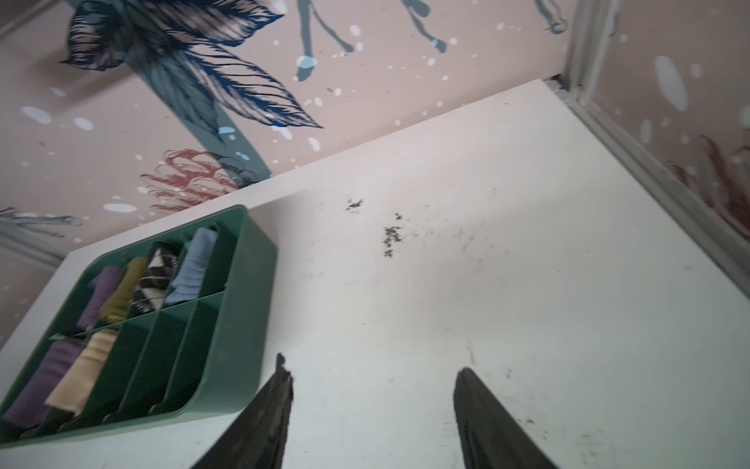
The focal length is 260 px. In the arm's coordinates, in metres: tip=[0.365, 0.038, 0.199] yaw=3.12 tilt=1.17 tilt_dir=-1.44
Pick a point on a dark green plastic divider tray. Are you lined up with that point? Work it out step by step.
Dark green plastic divider tray: at (181, 370)
Where the gripper would land if lowered straight down: (443, 424)
Gap right in the image ≈ -0.256 m
Gap up in the image ≈ 0.047 m
Image right, in the arm's axes = (cos(yaw), sin(yaw)) = (cos(3.12), sin(3.12)) = (-1.000, 0.022)
Image up, in the arm's axes = (-sin(yaw), cos(yaw)) = (-0.022, -1.000)
Move = gap right × image right + gap up × image up = -0.256 × (-1.000, 0.022) + 0.047 × (-0.022, -1.000) = (0.255, -0.053) m
Target = tip + move = (0.365, 0.038) + (0.255, -0.053) = (0.620, -0.015) m
Length of the move = √(0.255² + (-0.053)²) = 0.260 m
Lined up (within 0.02 m)? 0.260 ≥ 0.02, so no
